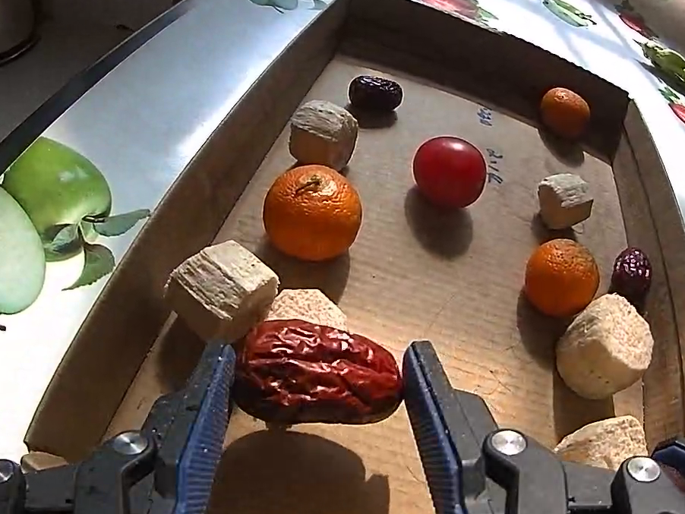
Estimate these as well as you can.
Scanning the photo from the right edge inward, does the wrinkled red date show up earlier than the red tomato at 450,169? no
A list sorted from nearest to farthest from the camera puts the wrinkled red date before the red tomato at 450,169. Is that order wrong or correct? correct
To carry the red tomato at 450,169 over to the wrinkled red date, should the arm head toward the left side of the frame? yes
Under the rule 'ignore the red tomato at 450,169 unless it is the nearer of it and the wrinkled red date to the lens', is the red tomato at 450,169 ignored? yes
